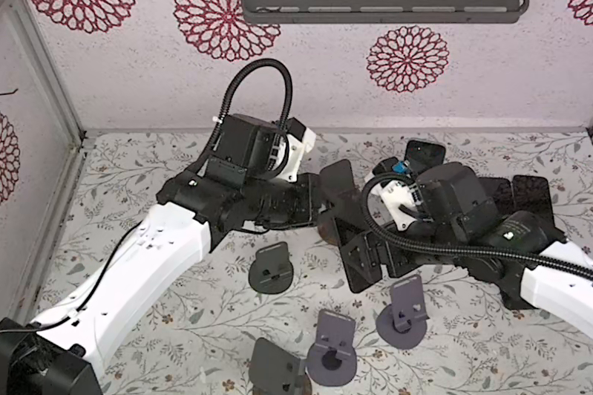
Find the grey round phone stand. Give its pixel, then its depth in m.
(333, 361), 0.888 m
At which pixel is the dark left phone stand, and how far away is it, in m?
(272, 272), 0.961 m
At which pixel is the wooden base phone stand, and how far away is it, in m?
(282, 386), 0.808 m
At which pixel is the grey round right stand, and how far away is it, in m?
(402, 324), 0.892 m
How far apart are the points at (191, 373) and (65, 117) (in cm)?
65.1
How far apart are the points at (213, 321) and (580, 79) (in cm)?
91.2
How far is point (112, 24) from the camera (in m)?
1.072
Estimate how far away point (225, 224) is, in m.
0.589
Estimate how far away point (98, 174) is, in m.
1.177
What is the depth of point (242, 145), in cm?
62.1
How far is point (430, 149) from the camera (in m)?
0.998
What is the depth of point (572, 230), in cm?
107.3
